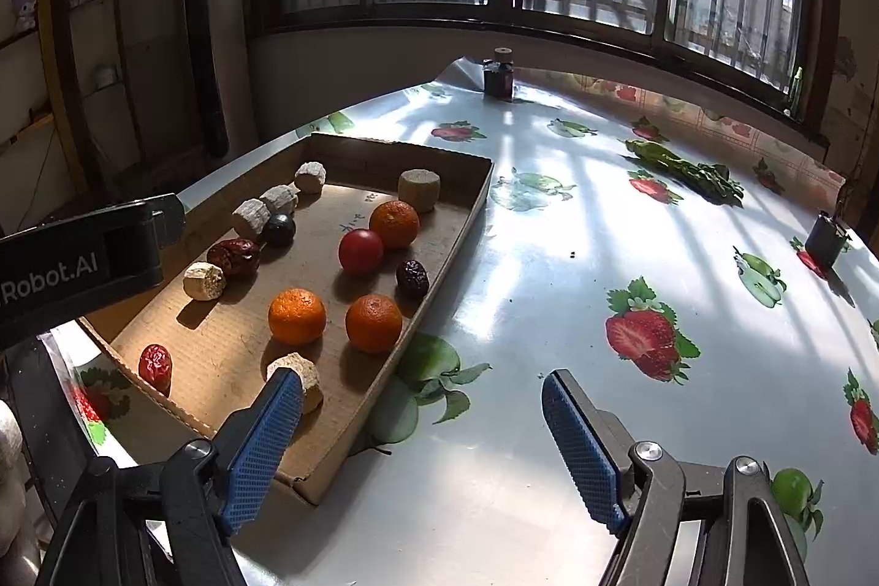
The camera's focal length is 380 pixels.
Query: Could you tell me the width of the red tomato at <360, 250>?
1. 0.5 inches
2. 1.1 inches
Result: 2. 1.1 inches
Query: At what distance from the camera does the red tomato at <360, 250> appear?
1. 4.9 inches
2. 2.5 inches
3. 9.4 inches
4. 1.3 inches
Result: 3. 9.4 inches
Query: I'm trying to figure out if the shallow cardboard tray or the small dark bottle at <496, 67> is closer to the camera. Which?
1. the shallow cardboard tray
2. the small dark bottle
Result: 1. the shallow cardboard tray
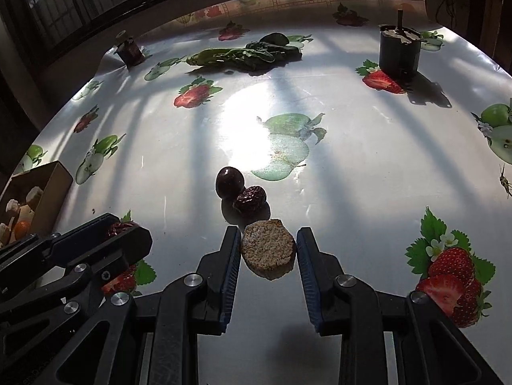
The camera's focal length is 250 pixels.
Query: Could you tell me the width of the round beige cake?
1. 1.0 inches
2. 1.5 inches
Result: 1. 1.0 inches
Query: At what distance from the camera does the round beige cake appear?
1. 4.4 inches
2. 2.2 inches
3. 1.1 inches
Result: 1. 4.4 inches
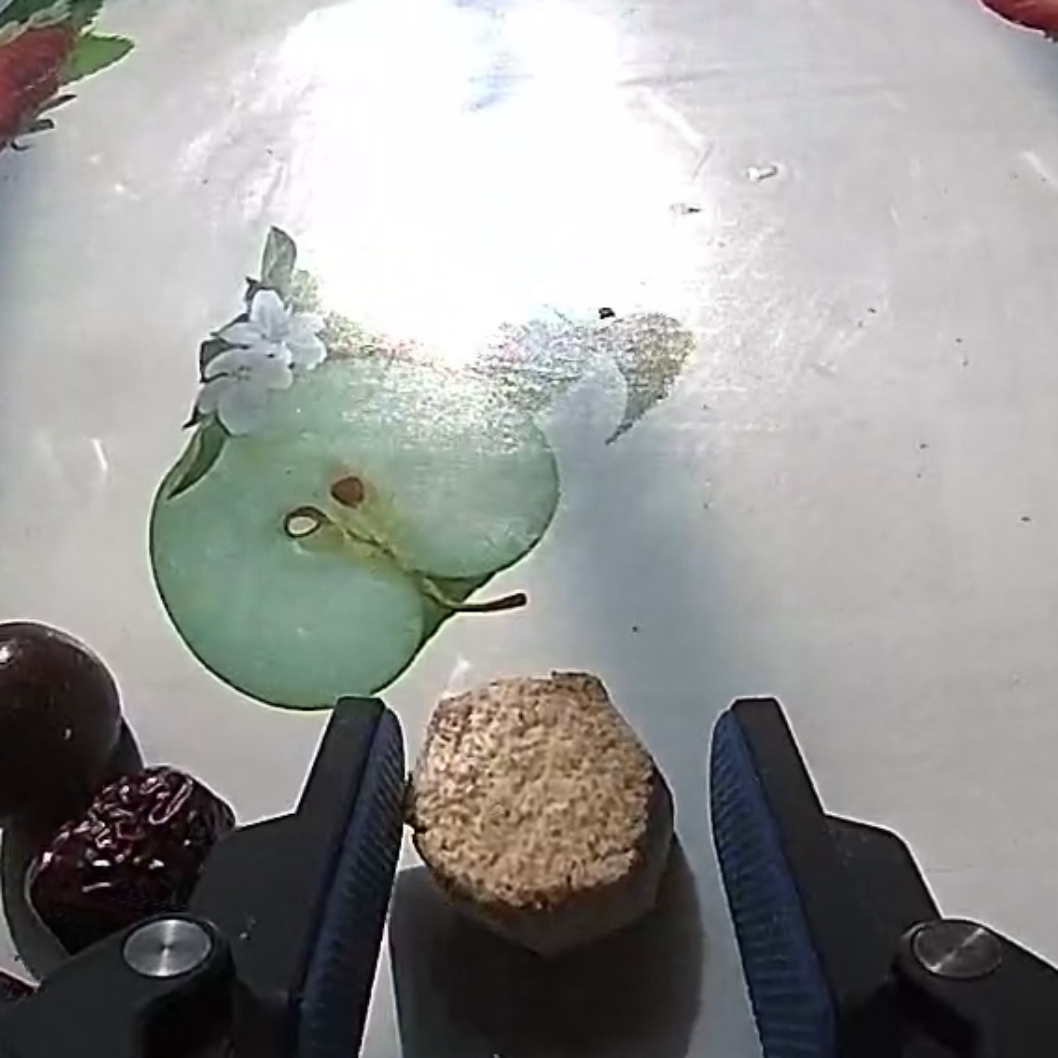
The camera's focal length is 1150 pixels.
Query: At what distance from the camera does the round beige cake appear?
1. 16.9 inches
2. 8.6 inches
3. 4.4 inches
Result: 3. 4.4 inches
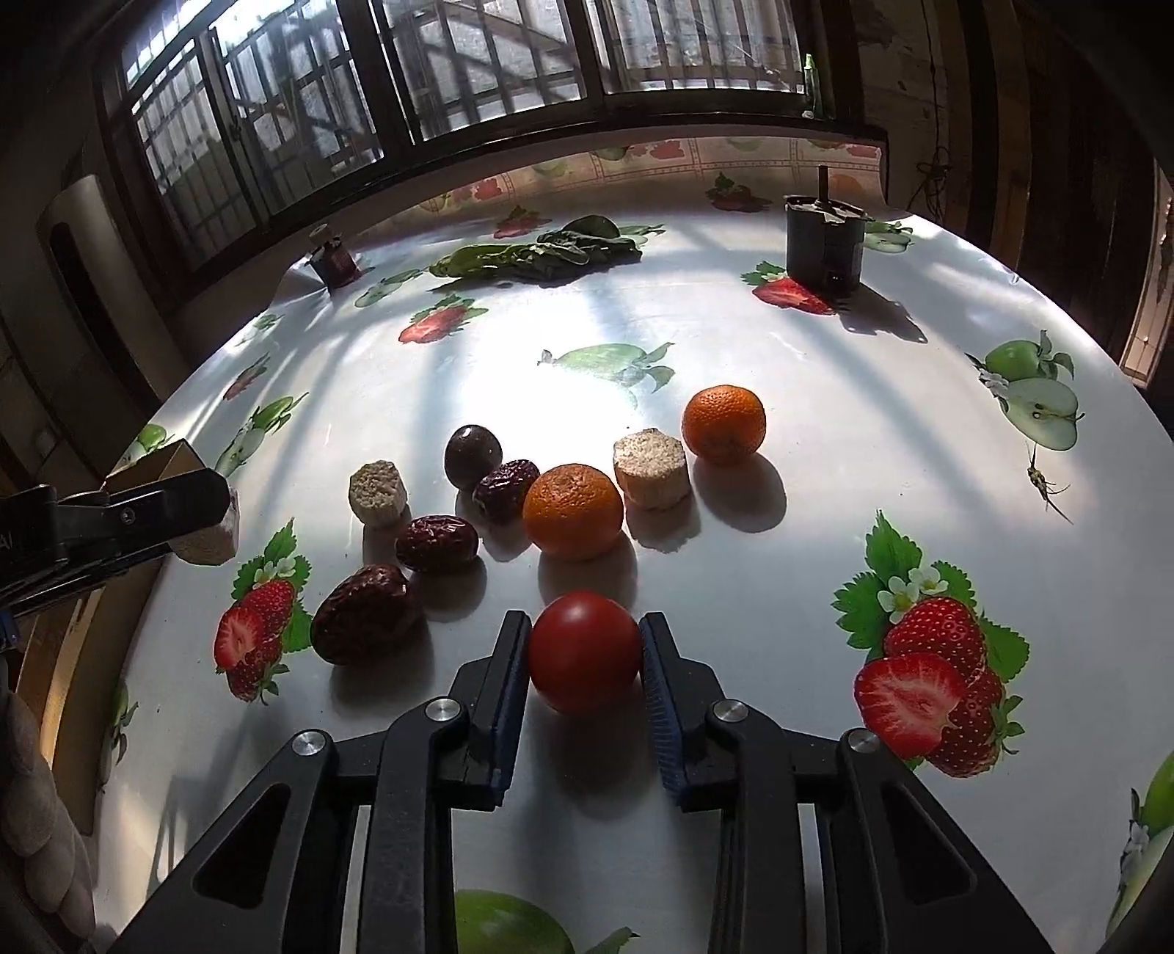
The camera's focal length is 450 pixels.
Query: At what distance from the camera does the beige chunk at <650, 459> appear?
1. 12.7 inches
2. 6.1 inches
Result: 2. 6.1 inches
